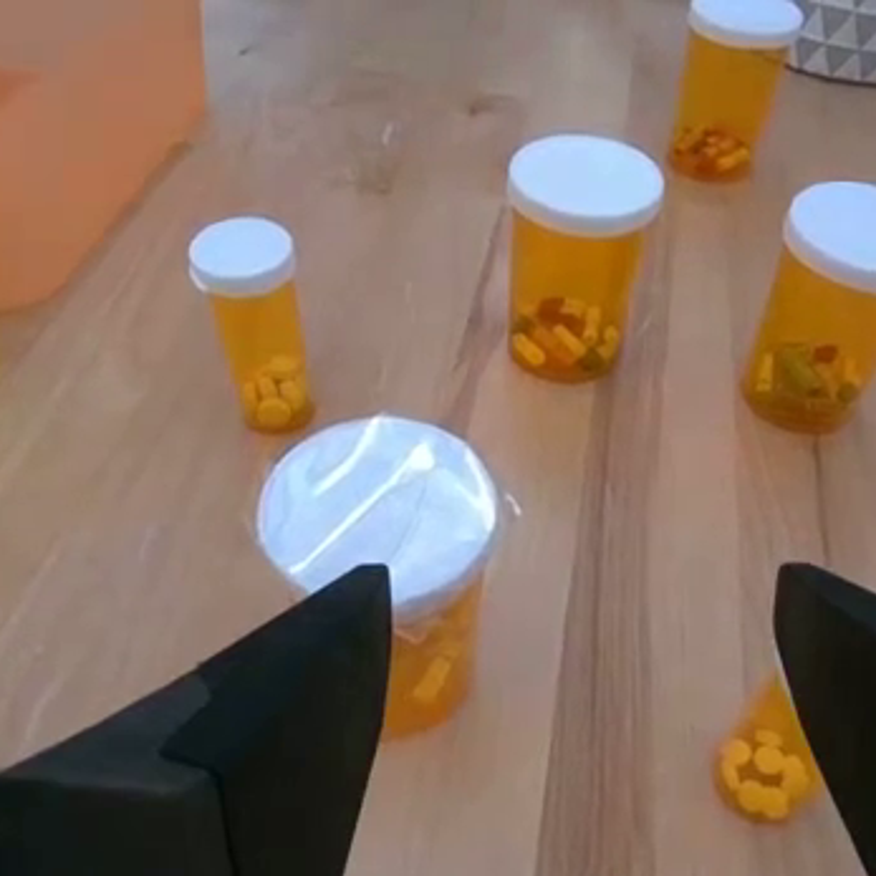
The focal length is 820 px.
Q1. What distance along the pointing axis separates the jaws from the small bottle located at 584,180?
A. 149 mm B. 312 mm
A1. A

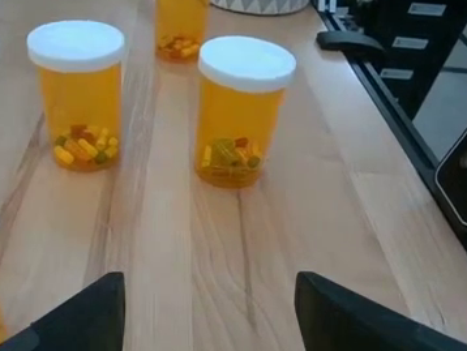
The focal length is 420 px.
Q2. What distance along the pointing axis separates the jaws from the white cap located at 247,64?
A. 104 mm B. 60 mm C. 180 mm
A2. A

